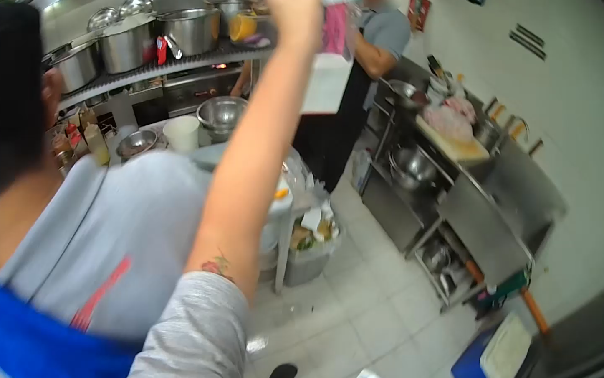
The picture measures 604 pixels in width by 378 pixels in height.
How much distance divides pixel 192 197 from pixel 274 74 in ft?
0.549

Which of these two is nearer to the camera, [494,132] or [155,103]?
[494,132]

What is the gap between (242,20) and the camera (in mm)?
518

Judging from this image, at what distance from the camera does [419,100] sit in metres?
1.317

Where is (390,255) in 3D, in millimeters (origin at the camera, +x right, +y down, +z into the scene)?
(603, 431, 1616)

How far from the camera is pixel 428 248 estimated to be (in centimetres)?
168.0

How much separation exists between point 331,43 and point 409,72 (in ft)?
4.416

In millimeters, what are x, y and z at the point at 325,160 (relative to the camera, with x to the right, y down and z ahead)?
(153, -182, 1651)

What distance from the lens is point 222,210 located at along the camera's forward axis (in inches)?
9.85

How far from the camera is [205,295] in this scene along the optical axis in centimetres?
19.5

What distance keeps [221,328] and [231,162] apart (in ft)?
0.527

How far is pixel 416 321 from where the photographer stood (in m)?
1.272

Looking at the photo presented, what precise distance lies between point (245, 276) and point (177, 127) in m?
0.831

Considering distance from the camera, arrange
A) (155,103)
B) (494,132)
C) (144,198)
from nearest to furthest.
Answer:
(144,198)
(494,132)
(155,103)

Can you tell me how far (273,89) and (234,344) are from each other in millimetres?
246

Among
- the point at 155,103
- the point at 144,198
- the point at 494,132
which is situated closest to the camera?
the point at 144,198

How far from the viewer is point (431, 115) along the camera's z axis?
124.8 centimetres

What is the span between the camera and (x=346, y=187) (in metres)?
2.112

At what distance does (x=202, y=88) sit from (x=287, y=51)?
6.214ft

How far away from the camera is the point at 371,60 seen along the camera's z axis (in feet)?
3.032

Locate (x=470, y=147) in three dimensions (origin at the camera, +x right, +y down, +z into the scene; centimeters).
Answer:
(94.2, -25.5, 119.9)

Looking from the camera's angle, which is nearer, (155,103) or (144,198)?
(144,198)

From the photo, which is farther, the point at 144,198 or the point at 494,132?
the point at 494,132
